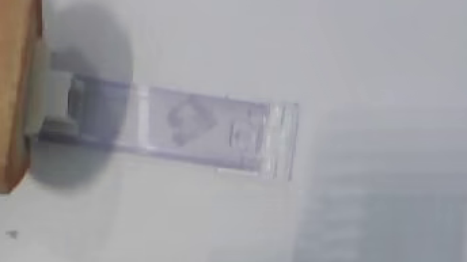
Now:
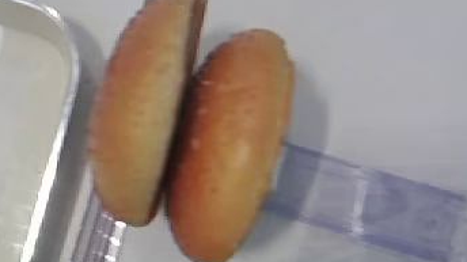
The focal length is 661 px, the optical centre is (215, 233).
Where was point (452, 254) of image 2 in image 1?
[261, 161]
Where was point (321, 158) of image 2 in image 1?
[127, 88]
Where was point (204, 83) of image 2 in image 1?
out of view
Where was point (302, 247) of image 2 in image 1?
[122, 176]
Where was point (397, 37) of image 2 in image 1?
out of view
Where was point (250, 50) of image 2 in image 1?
out of view
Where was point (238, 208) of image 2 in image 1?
out of view
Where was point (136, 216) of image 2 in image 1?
out of view
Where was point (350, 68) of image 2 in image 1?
[141, 1]
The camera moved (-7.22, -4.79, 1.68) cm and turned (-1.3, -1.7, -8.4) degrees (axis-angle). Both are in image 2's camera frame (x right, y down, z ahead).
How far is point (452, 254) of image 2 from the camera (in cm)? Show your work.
Match in image 1: (261, 161)
Lens distortion: small
Without the rotation = (261, 161) rotated by (1.3, 1.7, 8.4) degrees = (292, 155)
Shift in x = 292 - 452 = -160 px
Pixels from centre = 292 - 215 = 77 px
Depth = (focal length * move right - pixels from centre * move ahead) / shift = (661 * (-7.22) - 77 * 1.68) / (-160) = (-4772.42 - 129.36) / (-160) = -4901.78 / (-160) = 30.6 cm
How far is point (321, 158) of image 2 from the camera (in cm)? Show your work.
Match in image 1: (127, 88)
Lens distortion: small
Without the rotation = (127, 88) rotated by (1.3, 1.7, 8.4) degrees = (170, 63)
Shift in x = 170 - 321 = -151 px
Pixels from centre = 170 - 215 = -45 px
Depth = (focal length * move right - pixels from centre * move ahead) / shift = (661 * (-7.22) - (-45) * 1.68) / (-151) = (-4772.42 - (-75.6)) / (-151) = -4696.82 / (-151) = 31.1 cm
